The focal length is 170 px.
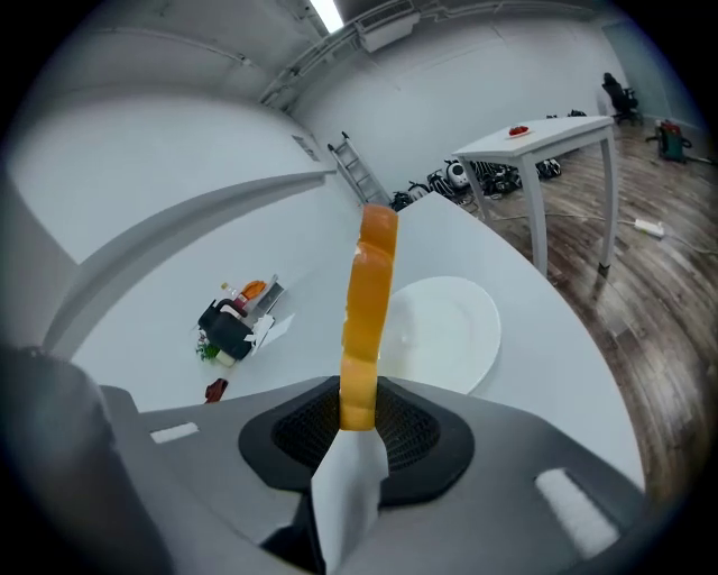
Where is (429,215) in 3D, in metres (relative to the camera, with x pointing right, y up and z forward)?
(0.165, 0.173, 0.372)

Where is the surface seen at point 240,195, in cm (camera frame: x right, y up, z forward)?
(-84.5, 64.6, 96.8)

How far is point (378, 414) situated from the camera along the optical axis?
9.4cm

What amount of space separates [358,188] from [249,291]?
275.7cm

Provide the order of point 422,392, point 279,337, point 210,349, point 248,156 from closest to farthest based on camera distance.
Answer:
point 422,392 < point 279,337 < point 210,349 < point 248,156

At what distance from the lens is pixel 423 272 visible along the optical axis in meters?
0.237

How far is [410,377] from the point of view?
0.438 feet

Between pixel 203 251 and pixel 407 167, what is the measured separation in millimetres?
2976

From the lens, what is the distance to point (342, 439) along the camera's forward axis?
13.1 centimetres

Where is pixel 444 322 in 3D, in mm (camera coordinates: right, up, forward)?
(80, -34, 150)

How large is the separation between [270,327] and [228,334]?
158mm

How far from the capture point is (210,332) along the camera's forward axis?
0.469m

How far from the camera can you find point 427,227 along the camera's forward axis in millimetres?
332

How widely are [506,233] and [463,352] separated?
59.86 inches

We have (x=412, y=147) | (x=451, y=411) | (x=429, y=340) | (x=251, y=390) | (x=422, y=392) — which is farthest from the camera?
(x=412, y=147)

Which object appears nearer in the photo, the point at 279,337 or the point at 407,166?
the point at 279,337

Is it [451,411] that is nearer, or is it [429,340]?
[451,411]

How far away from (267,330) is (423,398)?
23.02 inches

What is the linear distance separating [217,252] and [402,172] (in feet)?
9.440

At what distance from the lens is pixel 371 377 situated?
0.095 m

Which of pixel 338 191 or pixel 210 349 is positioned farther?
pixel 338 191

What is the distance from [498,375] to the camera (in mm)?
94

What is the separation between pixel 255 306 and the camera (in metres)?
0.618
